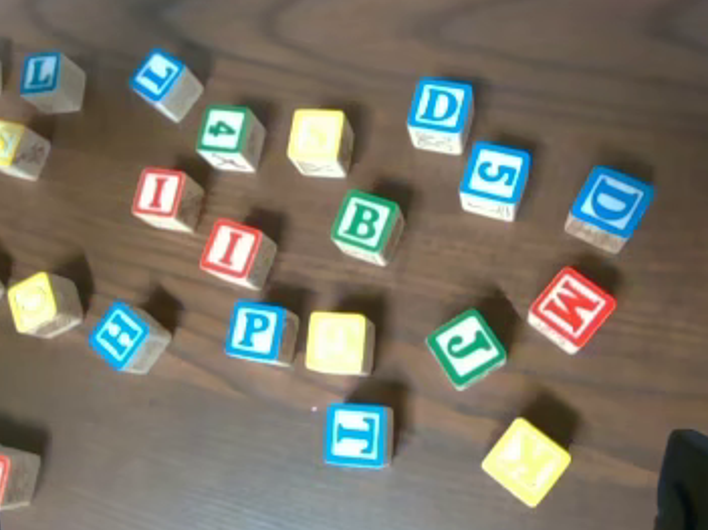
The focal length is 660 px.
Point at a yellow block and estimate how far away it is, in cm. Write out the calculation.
Pixel: (527, 462)
Edge pixels: (507, 487), (545, 437)
Size in the image = √((545 - 507)² + (487 - 437)²) = 63 px
Physical size ≈ 2.9 cm
Depth = focal length × physical size / size in the image = 660 × 2.9 / 63 = 30.4 cm
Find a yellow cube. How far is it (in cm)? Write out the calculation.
Pixel: (339, 331)
Edge pixels: (307, 343), (372, 343)
Size in the image = 372 - 307 = 65 px
Physical size ≈ 3.4 cm
Depth = focal length × physical size / size in the image = 660 × 3.4 / 65 = 34.5 cm
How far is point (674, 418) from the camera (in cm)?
31.9
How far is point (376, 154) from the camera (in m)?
0.40
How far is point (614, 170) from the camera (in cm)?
32.4
